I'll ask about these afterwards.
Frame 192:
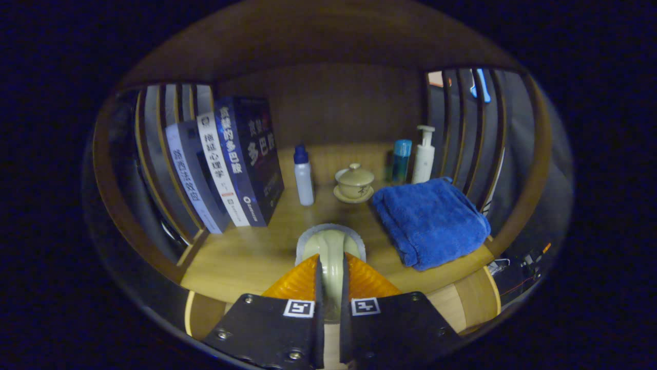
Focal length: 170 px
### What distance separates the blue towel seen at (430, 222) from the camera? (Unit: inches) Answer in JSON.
{"estimate_in": 8.4}

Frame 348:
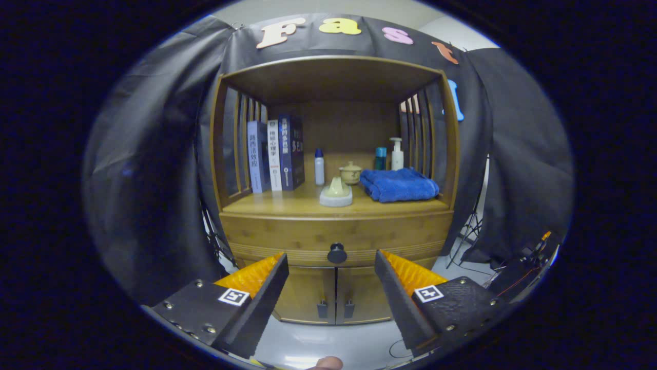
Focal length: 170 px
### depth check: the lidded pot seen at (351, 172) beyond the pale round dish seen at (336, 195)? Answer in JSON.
{"estimate": true}

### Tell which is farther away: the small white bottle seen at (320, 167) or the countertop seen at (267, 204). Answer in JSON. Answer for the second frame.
{"estimate": "small white bottle"}

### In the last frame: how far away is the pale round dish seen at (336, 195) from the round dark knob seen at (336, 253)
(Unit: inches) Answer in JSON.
{"estimate_in": 5.5}

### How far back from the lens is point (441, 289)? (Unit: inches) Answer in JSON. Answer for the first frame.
{"estimate_in": 6.2}

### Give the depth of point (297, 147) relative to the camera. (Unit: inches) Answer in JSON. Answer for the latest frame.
{"estimate_in": 21.8}

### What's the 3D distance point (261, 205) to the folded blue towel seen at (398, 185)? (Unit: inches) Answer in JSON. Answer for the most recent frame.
{"estimate_in": 12.6}

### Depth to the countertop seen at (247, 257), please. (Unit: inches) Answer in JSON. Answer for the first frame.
{"estimate_in": 9.1}

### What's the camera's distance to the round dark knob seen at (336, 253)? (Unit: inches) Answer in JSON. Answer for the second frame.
{"estimate_in": 11.5}

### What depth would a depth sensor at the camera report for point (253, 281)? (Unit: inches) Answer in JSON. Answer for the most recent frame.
{"estimate_in": 3.5}

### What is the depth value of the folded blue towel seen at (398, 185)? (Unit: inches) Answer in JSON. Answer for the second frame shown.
{"estimate_in": 14.3}

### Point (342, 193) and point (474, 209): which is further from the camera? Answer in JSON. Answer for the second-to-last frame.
{"estimate": "point (342, 193)"}

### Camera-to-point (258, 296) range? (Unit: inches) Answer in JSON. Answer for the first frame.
{"estimate_in": 2.4}

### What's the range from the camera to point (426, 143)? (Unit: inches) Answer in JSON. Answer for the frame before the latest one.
{"estimate_in": 12.7}

